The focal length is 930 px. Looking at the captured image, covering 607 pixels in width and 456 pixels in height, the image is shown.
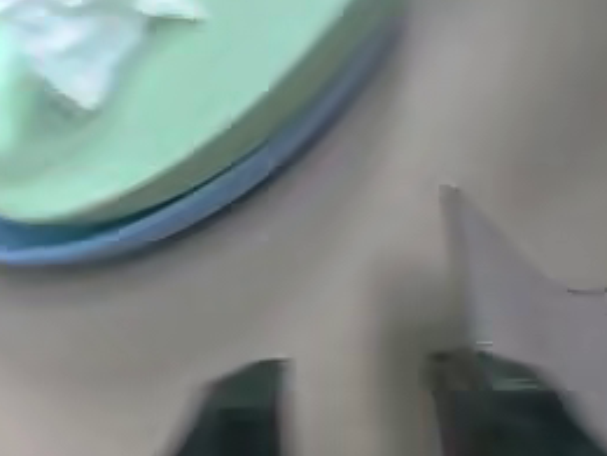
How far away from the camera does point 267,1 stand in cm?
25.8

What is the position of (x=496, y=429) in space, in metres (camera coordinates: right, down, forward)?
(0.016, 0.017, 0.076)

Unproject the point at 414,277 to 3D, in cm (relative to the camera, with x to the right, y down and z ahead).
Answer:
(2.4, 1.1, 20.3)

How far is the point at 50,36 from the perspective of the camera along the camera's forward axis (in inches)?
10.35

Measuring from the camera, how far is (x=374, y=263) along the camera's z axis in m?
0.209

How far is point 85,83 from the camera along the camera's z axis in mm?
267

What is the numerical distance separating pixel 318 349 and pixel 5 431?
0.091 m

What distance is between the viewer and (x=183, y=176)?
0.219 meters

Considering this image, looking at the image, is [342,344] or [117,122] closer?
[342,344]

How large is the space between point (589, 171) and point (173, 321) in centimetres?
10.4

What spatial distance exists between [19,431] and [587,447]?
7.44 inches

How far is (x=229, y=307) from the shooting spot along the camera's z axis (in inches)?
8.74

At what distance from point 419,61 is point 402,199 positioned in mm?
40

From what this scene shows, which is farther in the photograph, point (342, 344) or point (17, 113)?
point (17, 113)

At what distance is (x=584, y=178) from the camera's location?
0.647 feet

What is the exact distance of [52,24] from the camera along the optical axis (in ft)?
0.865

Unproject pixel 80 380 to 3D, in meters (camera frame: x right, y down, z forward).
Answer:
(-0.057, 0.039, 0.233)

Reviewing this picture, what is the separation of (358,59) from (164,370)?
0.292 feet

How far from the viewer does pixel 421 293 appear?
20.0cm

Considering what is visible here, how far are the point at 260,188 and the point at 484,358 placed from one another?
0.152 m

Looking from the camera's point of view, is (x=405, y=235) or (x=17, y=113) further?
(x=17, y=113)
